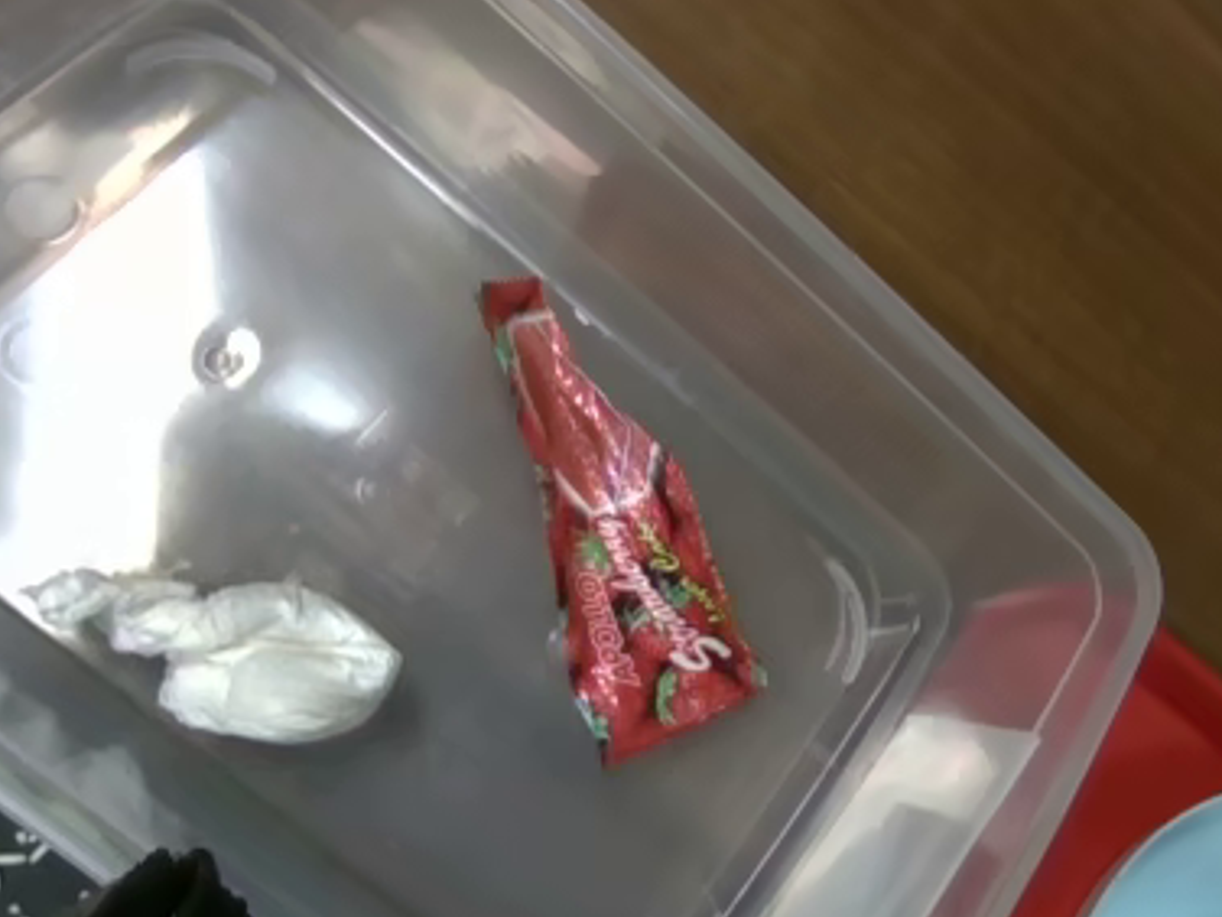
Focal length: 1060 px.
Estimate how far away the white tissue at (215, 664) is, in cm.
24.6
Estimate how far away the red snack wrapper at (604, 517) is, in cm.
29.8
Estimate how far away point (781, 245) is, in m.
0.242
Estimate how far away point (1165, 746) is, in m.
0.361
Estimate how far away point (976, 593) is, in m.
0.318
